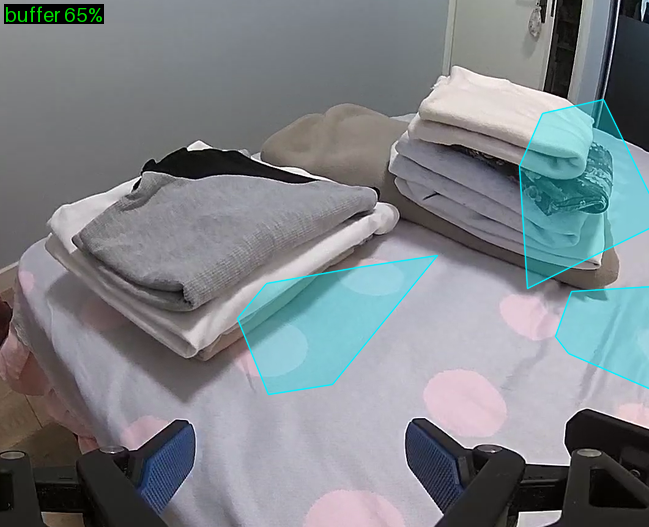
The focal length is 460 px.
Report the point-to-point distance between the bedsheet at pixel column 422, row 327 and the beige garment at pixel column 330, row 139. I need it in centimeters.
around 36.9 centimetres
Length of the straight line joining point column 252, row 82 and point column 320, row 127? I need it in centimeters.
around 113.0 centimetres
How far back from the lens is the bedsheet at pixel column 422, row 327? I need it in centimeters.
around 42.9 centimetres
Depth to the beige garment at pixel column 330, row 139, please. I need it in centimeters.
around 68.6 centimetres
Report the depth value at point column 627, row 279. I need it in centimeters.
around 53.5 centimetres
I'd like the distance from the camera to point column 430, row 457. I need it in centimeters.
around 11.7 centimetres
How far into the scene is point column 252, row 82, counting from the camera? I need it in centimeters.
around 168.6 centimetres
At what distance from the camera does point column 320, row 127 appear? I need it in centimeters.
around 70.7 centimetres
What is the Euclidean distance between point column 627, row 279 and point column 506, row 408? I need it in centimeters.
around 34.4 centimetres
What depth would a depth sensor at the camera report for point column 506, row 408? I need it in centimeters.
around 34.7 centimetres
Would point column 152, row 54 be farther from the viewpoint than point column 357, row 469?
yep
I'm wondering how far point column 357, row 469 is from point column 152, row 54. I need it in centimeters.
around 146.2 centimetres
